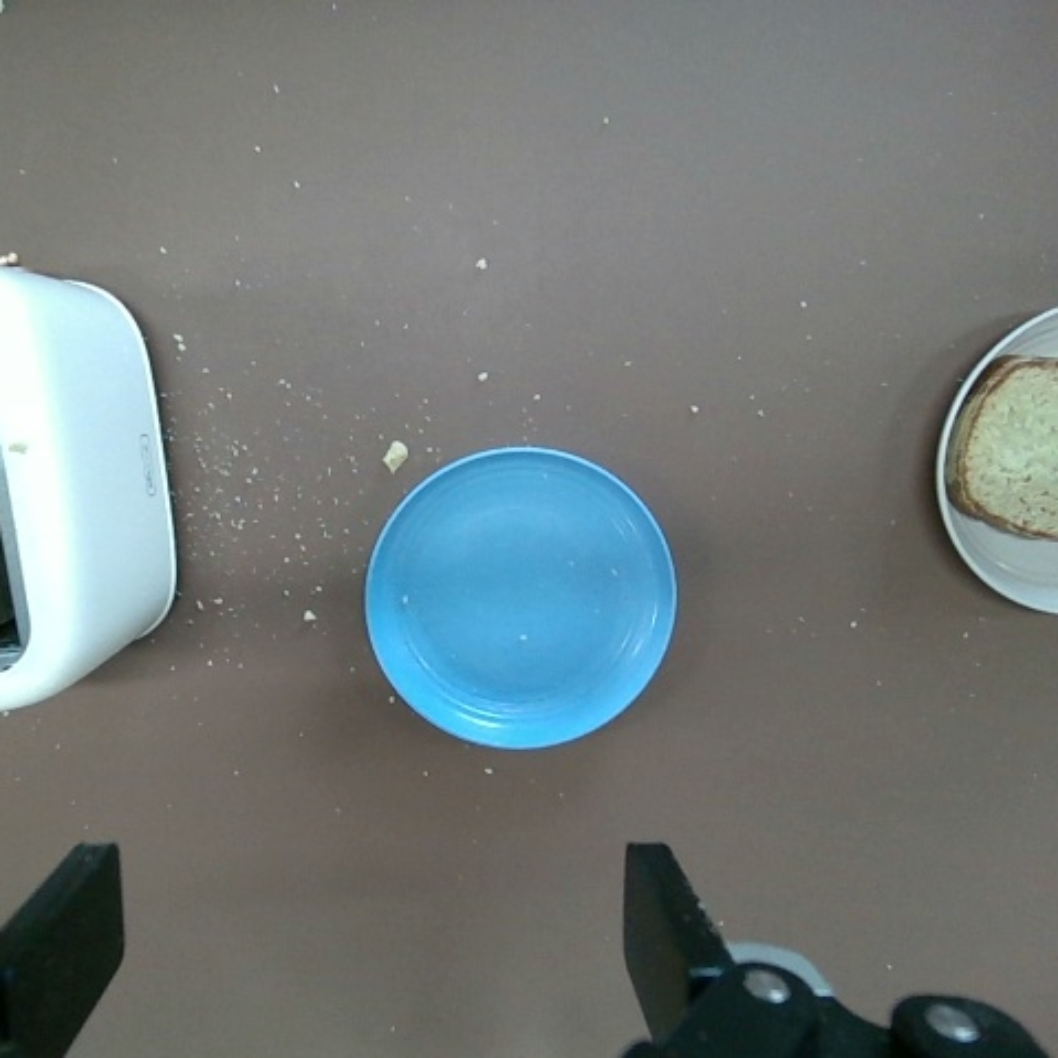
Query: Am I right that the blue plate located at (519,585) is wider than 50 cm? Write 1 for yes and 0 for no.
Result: 0
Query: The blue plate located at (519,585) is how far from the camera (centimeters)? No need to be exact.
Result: It's about 56 cm away.
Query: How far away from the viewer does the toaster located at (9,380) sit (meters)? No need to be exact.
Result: Estimated at 0.39 m.
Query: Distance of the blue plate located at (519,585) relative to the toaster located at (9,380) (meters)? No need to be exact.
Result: Best guess: 0.32 m.
